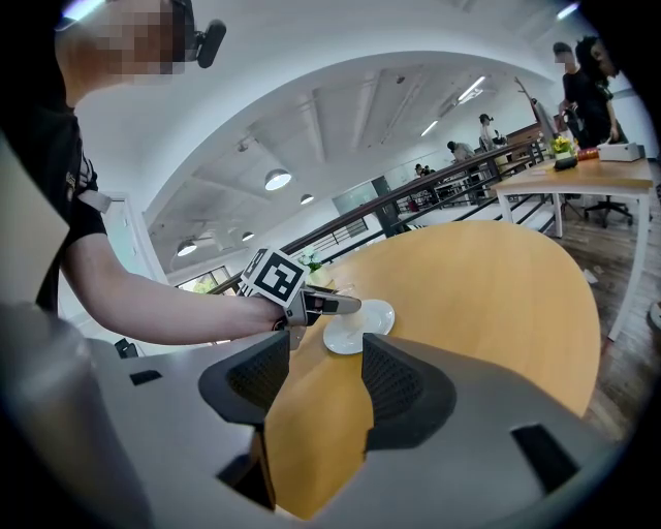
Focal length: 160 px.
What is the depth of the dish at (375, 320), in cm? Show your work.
Actual size: about 15.2 cm
Edges: (326, 347), (393, 308)
Apparent size = sqrt((393 - 326)^2 + (347 - 308)^2) = 78 px
Distance from the camera = focal length * actual size / apparent size = 160 * 15.2 / 78 = 31.2 cm
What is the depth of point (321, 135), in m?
4.136
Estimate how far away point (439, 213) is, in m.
3.644
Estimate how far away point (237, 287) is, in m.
1.246
